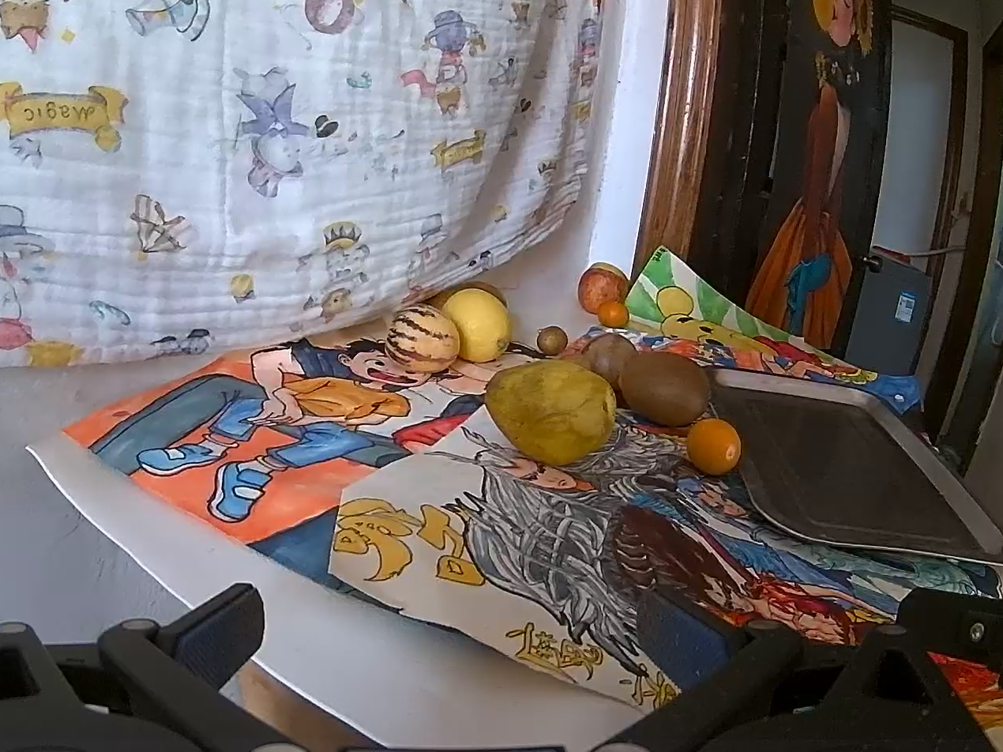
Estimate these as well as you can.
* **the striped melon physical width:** 5.1 centimeters
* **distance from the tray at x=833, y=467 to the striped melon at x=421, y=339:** 30.9 centimeters
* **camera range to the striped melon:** 39.1 centimeters
